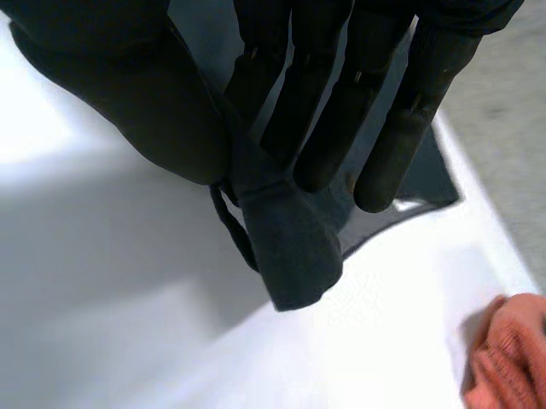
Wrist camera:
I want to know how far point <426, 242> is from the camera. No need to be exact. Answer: 347 mm
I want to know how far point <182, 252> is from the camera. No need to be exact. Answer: 171 mm
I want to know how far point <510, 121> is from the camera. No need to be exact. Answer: 548 mm
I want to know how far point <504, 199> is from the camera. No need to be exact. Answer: 576 mm
